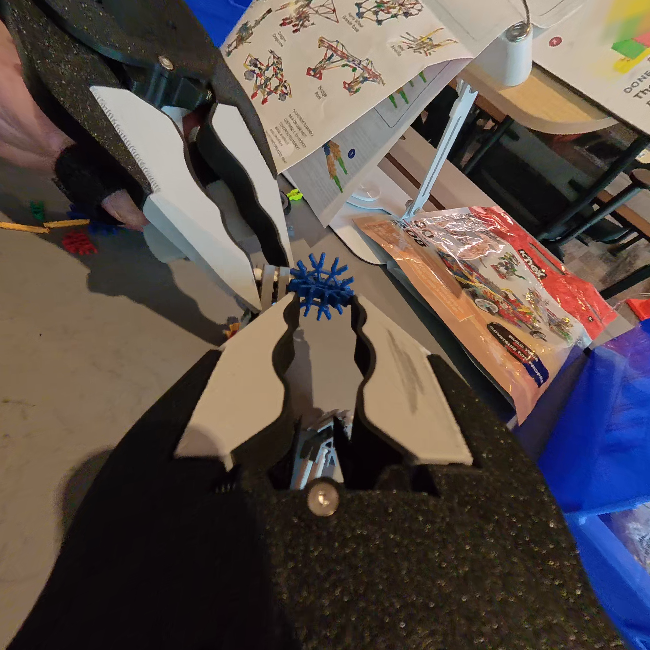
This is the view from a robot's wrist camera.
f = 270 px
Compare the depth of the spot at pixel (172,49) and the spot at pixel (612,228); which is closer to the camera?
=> the spot at pixel (172,49)
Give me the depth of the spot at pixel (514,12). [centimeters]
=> around 16.1cm
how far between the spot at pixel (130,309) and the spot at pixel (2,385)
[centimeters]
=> around 6.8cm
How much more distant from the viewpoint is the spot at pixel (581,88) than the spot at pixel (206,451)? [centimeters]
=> around 9.9cm
